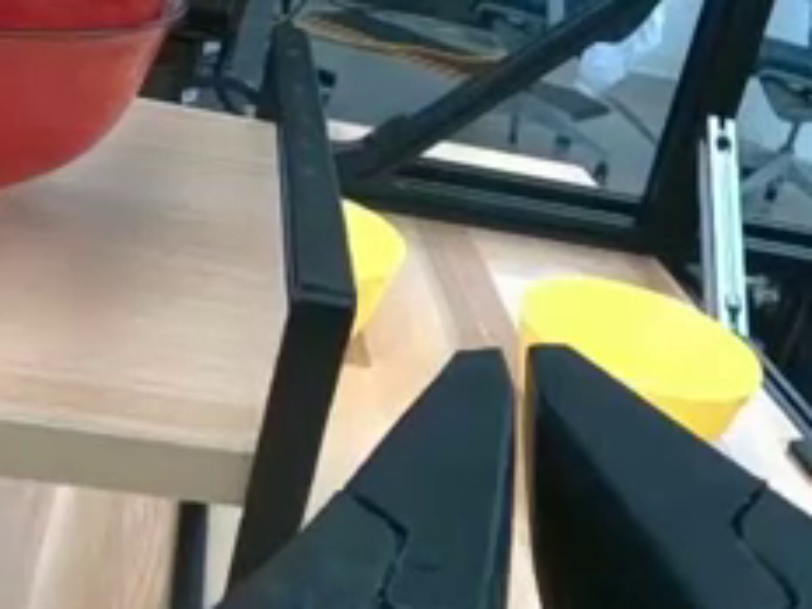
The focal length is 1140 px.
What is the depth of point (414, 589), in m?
0.061
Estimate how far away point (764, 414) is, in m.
0.604
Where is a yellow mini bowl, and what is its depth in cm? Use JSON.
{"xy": [635, 330], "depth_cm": 58.4}
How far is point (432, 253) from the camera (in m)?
0.709
